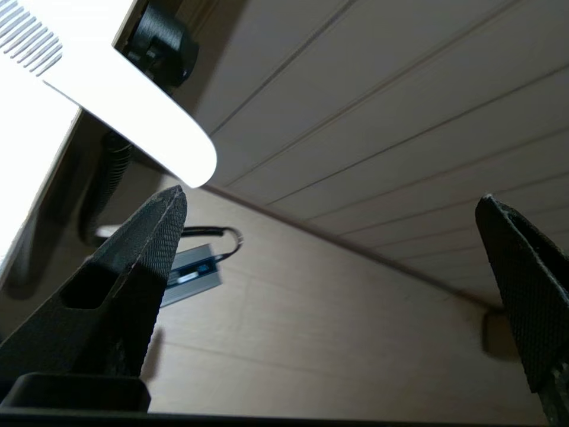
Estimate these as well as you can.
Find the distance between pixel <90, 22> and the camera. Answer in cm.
The estimated depth of pixel <90, 22> from the camera is 14.4 cm.
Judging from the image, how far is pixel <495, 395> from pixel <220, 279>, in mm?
Pixel <220, 279> lies at a distance from pixel <495, 395> of about 1159 mm.
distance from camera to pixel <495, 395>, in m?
The distance from the camera to pixel <495, 395> is 1.371 m.
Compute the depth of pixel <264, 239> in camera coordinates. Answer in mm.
The distance between the lens and pixel <264, 239> is 1048 mm.
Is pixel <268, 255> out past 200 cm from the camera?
no
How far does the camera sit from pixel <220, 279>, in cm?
Pixel <220, 279> appears at a camera distance of 92.5 cm.
